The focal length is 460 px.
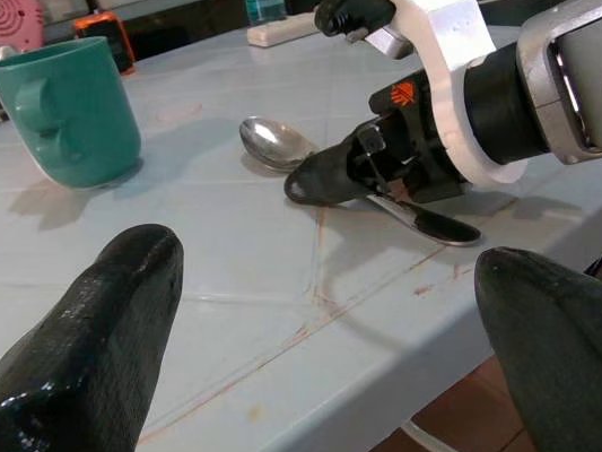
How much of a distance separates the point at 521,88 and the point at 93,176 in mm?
279

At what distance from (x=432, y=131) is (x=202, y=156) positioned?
0.691 ft

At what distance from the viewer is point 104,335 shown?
0.204 feet

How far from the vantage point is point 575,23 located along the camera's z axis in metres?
0.152

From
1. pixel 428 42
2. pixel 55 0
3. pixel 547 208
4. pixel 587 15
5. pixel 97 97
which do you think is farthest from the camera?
pixel 55 0

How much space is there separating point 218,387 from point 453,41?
166mm

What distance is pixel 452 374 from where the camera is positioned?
191 millimetres

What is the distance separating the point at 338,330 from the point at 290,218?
90 millimetres

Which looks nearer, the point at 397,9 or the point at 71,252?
the point at 397,9

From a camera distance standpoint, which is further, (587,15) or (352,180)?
(352,180)

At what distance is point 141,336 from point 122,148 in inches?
11.47

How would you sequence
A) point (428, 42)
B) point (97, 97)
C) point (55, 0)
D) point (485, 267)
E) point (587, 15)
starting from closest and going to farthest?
point (485, 267)
point (587, 15)
point (428, 42)
point (97, 97)
point (55, 0)

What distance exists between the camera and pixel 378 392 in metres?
0.167

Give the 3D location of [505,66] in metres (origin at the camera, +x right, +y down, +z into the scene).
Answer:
(0.078, -0.061, 0.174)

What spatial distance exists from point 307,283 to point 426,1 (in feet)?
0.422

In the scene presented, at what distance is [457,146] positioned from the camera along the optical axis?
18.9cm

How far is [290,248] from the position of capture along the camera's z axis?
0.234m

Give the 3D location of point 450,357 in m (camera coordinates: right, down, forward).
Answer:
(0.061, 0.054, 0.186)

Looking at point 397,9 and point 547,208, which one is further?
point 547,208

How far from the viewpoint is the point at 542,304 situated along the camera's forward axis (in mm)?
75

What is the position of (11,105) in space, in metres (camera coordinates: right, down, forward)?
(-0.187, -0.078, 0.291)

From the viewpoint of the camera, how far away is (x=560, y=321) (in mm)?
71

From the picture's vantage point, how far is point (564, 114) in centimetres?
16.0
